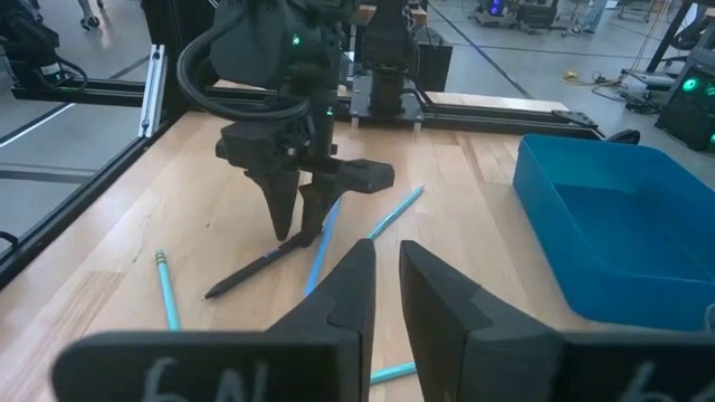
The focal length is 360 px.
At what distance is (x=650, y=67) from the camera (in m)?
3.536

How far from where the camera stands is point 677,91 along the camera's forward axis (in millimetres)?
2799

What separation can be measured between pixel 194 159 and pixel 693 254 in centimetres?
62.5

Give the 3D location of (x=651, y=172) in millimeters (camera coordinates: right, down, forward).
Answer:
(387, -33, 469)

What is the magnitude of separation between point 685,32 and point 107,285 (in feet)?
15.221

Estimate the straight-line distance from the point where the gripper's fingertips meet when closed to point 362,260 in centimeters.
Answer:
2.6

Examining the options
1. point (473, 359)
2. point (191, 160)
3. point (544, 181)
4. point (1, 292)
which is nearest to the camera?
point (473, 359)

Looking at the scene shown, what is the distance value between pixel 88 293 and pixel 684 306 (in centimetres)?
50.8

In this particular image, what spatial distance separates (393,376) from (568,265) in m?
0.198

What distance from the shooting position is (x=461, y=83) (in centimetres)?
332.3

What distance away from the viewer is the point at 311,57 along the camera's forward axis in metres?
0.279

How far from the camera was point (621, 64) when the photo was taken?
162.46 inches

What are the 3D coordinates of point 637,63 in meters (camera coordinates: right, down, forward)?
(2.963, -1.428, 3.771)

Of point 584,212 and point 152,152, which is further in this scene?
point 152,152

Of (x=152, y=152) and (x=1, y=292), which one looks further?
(x=152, y=152)

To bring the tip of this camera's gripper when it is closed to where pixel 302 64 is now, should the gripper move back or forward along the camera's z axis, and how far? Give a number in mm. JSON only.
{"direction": "forward", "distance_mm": 163}

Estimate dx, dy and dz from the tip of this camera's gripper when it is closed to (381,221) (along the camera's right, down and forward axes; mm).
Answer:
(17, 9, 307)

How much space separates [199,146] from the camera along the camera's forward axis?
53.7 centimetres

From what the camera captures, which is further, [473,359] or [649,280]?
[649,280]

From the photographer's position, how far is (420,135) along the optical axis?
2.008 ft

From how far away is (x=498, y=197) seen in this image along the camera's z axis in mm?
475

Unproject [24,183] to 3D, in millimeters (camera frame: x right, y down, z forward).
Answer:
(-1754, -75, 1875)

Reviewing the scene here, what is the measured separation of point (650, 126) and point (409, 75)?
3.309 metres

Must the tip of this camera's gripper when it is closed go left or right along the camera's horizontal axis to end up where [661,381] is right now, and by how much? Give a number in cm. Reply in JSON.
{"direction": "right", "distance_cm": 1.9}

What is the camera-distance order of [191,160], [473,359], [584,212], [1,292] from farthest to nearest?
[191,160], [584,212], [1,292], [473,359]

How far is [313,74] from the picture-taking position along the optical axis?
29.3 cm

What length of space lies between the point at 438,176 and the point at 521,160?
4.28 inches
